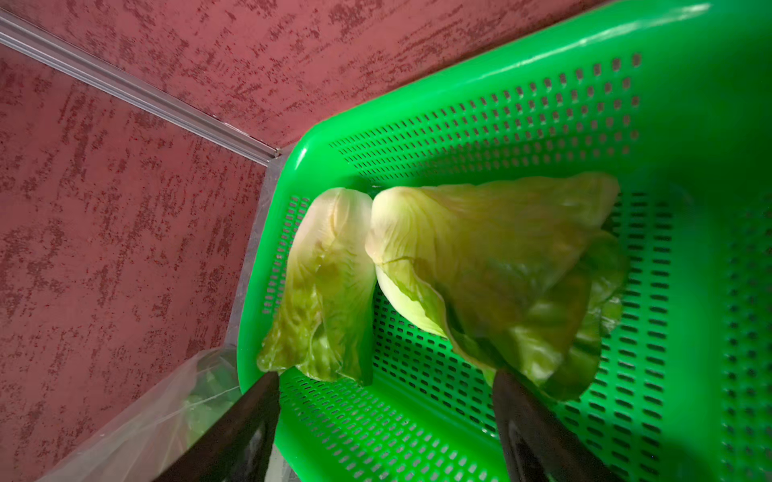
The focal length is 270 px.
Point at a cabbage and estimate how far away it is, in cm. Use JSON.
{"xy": [320, 335], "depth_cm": 19.7}
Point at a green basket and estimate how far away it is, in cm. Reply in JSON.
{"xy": [631, 92], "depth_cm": 13.8}
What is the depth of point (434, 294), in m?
0.135
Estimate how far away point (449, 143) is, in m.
0.220
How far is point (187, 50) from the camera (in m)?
0.381
